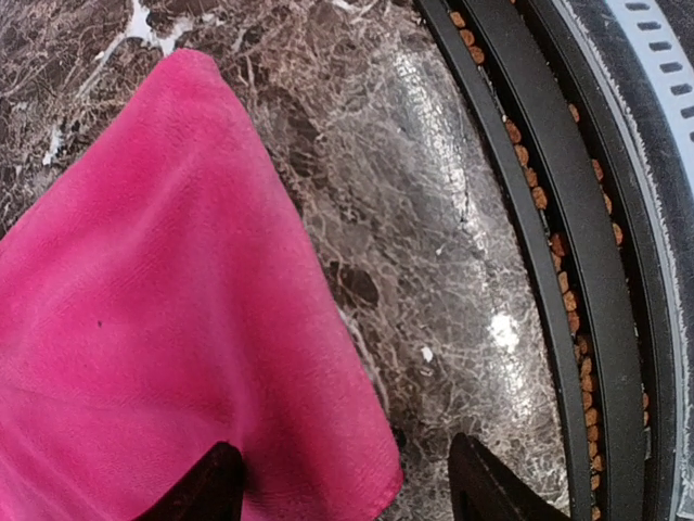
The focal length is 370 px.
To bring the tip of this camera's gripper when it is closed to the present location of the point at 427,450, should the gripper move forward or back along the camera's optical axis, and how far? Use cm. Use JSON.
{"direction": "forward", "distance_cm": 2.6}

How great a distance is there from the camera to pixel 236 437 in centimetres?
10.3

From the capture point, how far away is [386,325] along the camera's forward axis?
12.0cm

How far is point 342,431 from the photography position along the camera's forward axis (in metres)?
0.092

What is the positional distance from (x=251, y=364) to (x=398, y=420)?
55mm

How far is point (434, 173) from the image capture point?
0.387 feet

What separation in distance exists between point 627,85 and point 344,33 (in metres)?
0.116

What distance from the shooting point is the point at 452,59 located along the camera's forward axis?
11.7cm

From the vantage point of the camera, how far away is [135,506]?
10.9 centimetres

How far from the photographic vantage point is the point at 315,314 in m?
0.098

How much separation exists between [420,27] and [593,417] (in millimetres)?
164

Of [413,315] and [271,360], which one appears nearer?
[271,360]

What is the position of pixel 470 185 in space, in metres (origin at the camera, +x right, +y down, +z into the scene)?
(0.044, -0.025, 0.117)

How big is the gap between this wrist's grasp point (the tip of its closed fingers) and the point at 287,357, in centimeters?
3.3

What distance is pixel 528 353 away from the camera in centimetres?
11.5

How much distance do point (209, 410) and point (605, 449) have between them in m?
0.154

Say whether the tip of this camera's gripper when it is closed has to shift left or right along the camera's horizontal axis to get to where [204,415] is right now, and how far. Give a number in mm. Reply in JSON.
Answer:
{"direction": "left", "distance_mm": 46}

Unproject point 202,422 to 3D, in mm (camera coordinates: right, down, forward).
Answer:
(-44, 53, 109)

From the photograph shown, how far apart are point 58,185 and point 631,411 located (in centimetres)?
24.5

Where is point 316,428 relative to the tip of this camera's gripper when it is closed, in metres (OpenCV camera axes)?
(-0.008, -0.010, 0.000)

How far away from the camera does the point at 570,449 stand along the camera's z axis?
4.44 inches

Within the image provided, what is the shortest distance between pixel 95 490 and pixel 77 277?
0.089 meters

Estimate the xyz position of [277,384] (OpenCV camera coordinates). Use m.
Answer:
(-0.017, 0.033, 0.097)
